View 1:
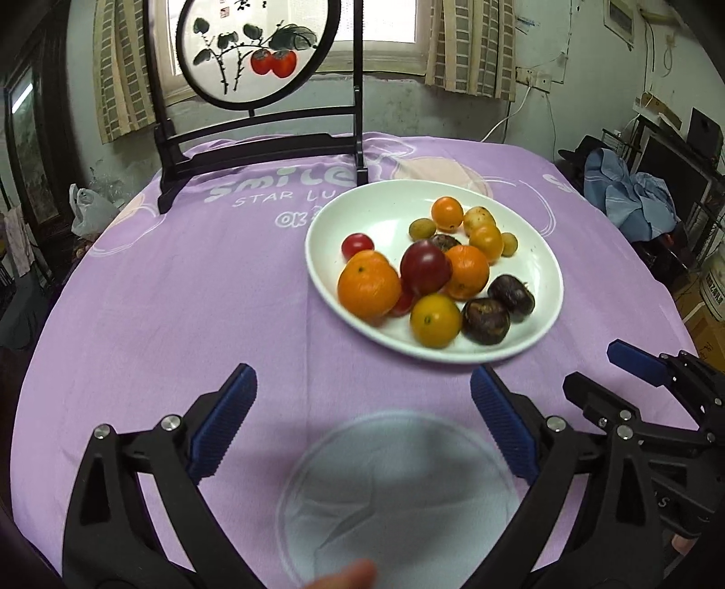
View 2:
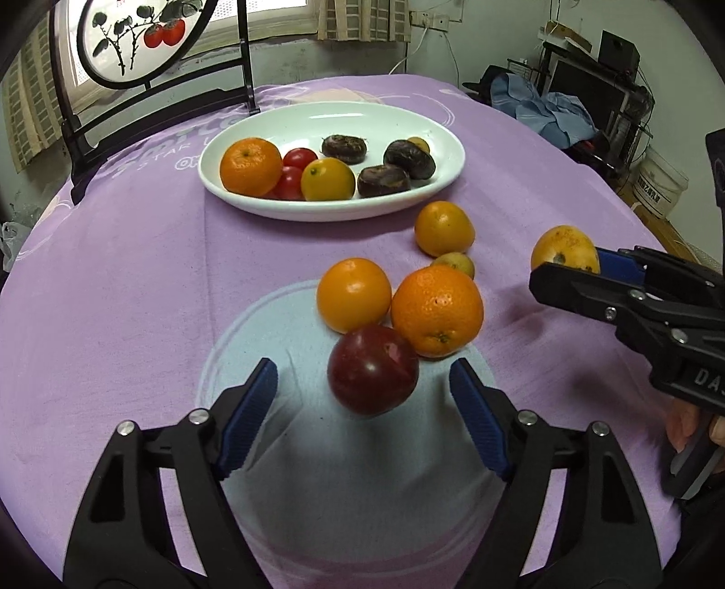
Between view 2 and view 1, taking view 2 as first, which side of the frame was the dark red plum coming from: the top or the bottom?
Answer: The bottom
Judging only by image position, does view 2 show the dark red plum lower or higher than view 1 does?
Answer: Lower
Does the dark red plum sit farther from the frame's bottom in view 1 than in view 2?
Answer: Yes
